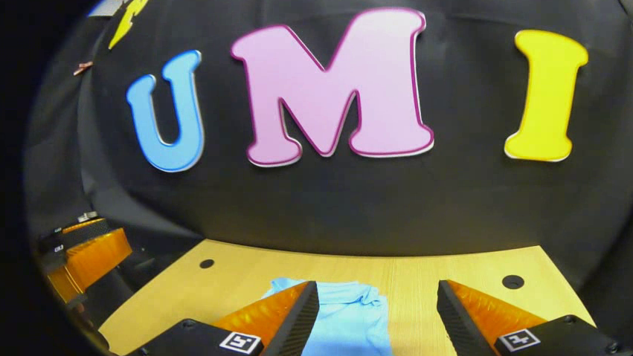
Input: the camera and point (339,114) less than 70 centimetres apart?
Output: yes
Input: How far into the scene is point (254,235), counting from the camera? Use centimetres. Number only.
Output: 66.6
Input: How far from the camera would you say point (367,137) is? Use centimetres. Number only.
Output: 40.3
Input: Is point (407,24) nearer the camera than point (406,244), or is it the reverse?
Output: point (407,24)
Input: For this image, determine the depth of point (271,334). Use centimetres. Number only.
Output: 8.2
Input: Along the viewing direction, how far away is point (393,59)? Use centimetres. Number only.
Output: 33.1
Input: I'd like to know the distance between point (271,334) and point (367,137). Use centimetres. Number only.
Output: 37.5
